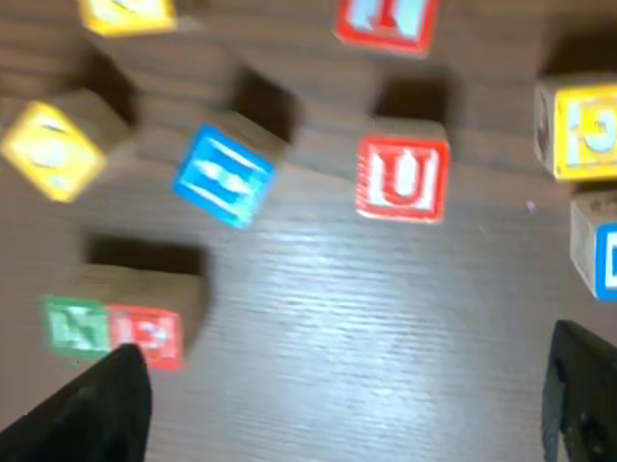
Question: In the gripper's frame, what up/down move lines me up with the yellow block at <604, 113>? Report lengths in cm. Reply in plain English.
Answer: The up/down offset of the yellow block at <604, 113> from the tool axis, in gripper coordinates, is 2.3 cm up.

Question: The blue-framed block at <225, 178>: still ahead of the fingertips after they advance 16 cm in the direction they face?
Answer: no

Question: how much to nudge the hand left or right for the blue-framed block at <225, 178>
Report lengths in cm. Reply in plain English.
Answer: I need to move sideways to line up with the blue-framed block at <225, 178>, and the move is 4.0 cm left.

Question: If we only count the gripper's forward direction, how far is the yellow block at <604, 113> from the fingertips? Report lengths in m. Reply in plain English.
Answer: The along-axis distance from the fingertips to the yellow block at <604, 113> works out to 0.090 m.

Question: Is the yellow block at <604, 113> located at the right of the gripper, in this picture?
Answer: yes

